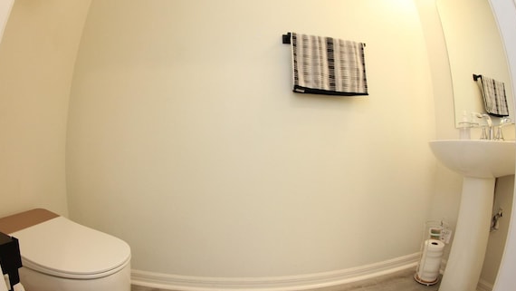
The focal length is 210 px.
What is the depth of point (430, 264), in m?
1.377
